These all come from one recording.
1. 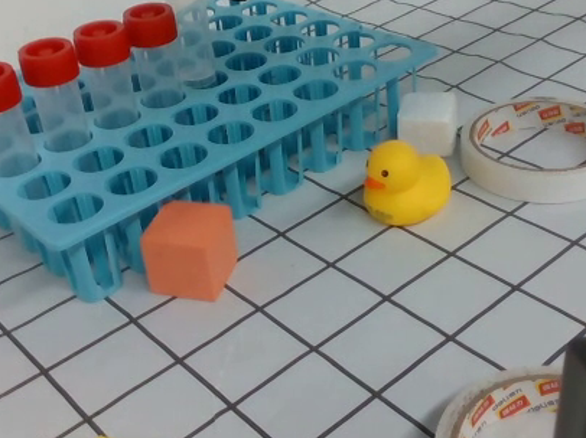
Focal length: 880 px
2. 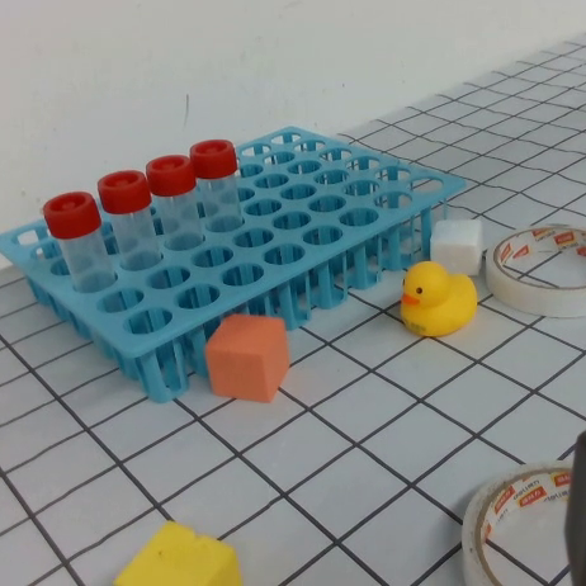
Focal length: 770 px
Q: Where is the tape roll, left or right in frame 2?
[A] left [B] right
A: [B]
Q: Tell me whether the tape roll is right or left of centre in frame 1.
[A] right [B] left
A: [A]
